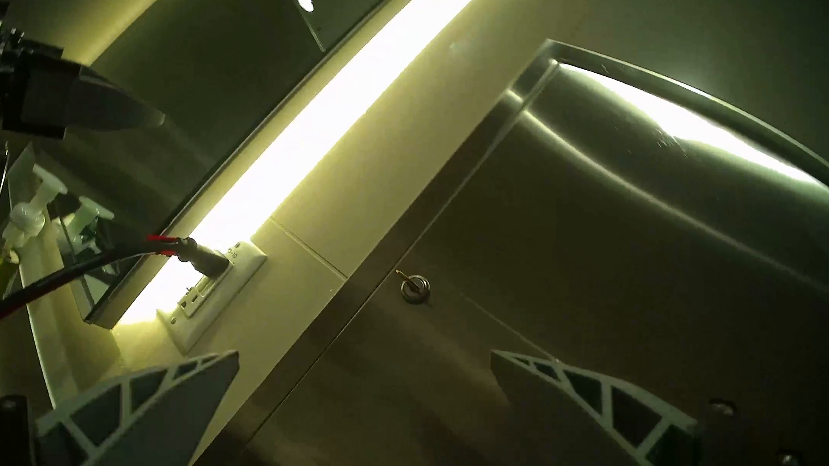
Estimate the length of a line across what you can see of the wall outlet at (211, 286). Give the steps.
Physical size ~ 11.9 cm
Edges: (170, 334), (250, 241)
Size in the image = sqrt((250 - 170)**2 + (334 - 241)**2) = 123 px
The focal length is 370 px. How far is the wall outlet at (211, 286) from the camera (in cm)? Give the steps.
Depth = focal length * physical size / size in the image = 370 * 11.9 / 123 = 35.8 cm
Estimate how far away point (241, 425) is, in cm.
28.4
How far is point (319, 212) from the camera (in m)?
0.351
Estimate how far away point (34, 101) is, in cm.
15.0
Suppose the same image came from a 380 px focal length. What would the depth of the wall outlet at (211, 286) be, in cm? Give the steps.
Depth = focal length * physical size / size in the image = 380 * 11.9 / 123 = 36.8 cm
